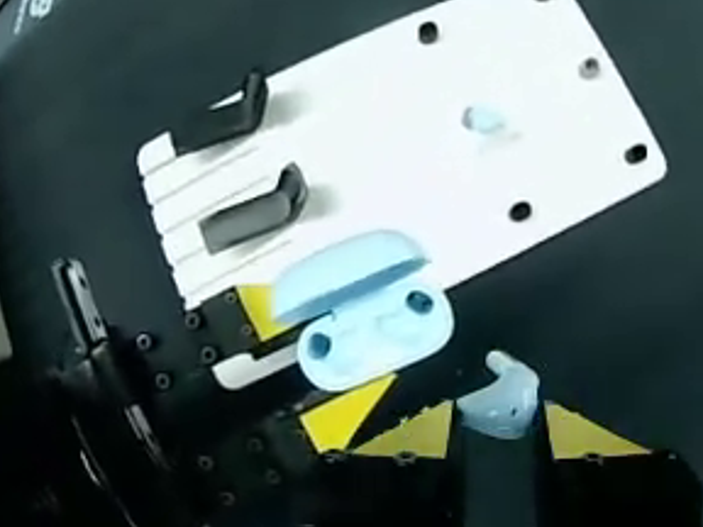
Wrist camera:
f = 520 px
Question: What depth would a depth sensor at the camera report for the black stands located at 255,206 in mm? A rough figure will do. Answer in JSON.
Answer: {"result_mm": 272}

Question: Does the spot at 201,367 sit beyond the 370 millimeters mark from the camera? Answer in JSON.
Answer: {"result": false}

Question: The spot at 547,308 — depth in mm? A rough figure will do. Answer in JSON.
Answer: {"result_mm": 278}

Question: Find the depth of the spot at 692,372. (Unit: mm) A rough figure will do. Answer in JSON.
Answer: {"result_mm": 263}

